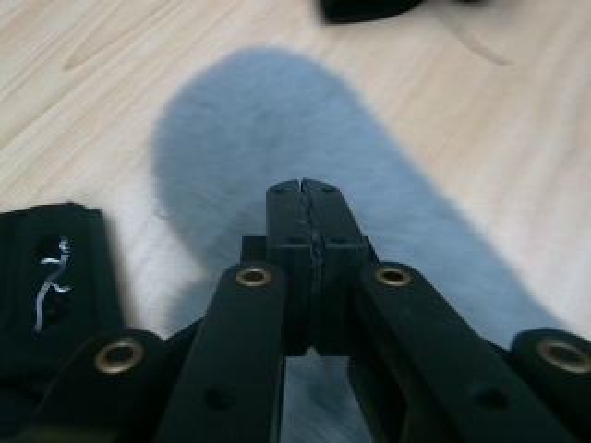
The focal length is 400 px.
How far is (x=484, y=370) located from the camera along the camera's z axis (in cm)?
5.6

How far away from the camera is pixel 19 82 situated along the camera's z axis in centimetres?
16.4

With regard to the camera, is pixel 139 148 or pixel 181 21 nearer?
pixel 139 148

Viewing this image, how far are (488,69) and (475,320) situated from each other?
0.349ft

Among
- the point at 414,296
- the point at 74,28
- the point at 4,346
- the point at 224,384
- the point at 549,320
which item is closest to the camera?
the point at 224,384

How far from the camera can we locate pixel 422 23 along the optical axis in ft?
0.594

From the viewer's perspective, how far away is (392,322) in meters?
0.065

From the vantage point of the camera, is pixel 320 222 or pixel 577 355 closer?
pixel 577 355

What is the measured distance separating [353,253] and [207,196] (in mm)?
82

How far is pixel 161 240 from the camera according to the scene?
0.476 feet

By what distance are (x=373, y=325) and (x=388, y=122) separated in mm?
113

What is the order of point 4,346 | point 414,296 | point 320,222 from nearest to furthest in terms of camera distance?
point 414,296 → point 320,222 → point 4,346

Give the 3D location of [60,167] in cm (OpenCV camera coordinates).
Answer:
(-9.3, -2.2, 15.3)

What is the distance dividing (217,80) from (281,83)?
2.7cm

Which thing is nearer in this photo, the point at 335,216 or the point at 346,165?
the point at 335,216

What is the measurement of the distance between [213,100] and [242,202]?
4.7 cm

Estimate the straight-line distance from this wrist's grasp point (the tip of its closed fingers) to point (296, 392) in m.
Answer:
0.057

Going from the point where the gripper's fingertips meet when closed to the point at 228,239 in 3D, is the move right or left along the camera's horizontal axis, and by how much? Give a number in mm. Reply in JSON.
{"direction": "left", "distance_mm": 29}

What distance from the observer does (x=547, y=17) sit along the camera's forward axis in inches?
7.28

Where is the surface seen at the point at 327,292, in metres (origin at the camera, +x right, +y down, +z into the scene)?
(0.007, 0.015, 0.086)

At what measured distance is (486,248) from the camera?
0.491 ft

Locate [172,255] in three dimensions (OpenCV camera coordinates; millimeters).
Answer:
(-45, 12, 144)

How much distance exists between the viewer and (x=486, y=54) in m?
0.177

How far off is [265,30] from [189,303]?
0.122 meters

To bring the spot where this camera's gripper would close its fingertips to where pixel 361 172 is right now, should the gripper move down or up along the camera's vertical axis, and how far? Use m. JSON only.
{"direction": "up", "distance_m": 0.021}

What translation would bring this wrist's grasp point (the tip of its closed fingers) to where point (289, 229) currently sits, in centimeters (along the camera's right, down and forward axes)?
(-0.5, 0.0, -2.1)

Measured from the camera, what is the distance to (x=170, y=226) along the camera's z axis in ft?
0.482
